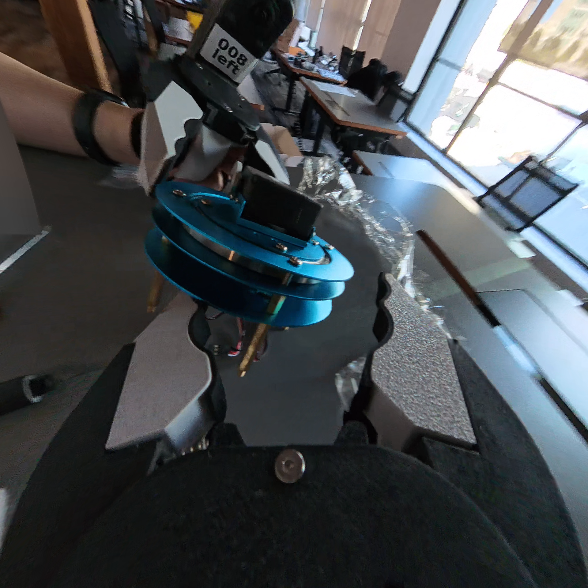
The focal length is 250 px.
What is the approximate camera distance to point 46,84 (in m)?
0.24

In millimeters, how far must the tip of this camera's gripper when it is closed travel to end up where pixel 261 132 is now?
162

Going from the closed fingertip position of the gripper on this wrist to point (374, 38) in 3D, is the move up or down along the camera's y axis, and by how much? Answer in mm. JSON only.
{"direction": "up", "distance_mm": 4757}

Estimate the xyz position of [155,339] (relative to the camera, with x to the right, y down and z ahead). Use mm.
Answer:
(-49, 16, 87)

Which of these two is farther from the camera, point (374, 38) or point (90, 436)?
point (374, 38)

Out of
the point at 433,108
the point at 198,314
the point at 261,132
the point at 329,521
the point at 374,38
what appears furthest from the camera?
the point at 374,38

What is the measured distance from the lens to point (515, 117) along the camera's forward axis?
9.261 ft

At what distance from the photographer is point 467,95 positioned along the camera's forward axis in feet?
10.87

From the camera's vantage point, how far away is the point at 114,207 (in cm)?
25.0

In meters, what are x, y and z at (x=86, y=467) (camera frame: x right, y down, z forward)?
(-0.045, 0.038, 0.054)

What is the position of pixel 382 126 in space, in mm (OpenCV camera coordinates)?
(807, -1526, 2253)

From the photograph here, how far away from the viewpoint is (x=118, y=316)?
0.18 meters

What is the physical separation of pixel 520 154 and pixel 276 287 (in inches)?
160.02

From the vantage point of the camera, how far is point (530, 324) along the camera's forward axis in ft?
0.94

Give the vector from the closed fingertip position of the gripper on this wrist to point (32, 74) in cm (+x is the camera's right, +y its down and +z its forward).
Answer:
(-25.3, -19.9, 8.6)

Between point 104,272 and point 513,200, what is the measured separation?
2658mm

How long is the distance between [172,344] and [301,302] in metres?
0.07

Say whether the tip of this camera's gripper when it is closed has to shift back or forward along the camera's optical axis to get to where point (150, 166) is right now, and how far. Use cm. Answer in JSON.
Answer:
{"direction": "back", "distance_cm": 2.0}

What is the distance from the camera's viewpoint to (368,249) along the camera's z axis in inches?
12.07

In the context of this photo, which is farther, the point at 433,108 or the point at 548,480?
the point at 433,108

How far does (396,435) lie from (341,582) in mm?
34

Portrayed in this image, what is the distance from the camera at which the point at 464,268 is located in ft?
1.08

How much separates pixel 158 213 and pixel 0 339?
0.480ft

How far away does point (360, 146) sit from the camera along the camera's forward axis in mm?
2360

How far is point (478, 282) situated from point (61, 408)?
416 millimetres

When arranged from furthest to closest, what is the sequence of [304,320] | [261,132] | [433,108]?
[433,108] > [261,132] > [304,320]

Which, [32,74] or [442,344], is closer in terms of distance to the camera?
[442,344]
